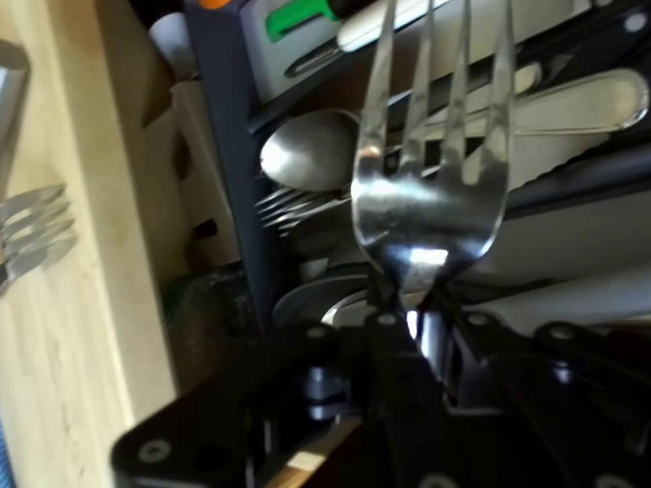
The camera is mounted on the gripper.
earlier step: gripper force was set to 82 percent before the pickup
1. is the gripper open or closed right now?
it's closed around the handle of a fork.
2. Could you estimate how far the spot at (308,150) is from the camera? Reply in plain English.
The spot at (308,150) lies at roughly 32.6 centimeters from the camera.
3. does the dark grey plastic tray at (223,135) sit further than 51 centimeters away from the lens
no
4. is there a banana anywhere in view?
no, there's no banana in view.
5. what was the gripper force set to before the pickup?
it was set to 82 percent.
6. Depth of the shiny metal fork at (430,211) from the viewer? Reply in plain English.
The distance from the camera to the shiny metal fork at (430,211) comes out to 13.9 centimeters.
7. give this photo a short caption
robot gripper over a cutlery drawer
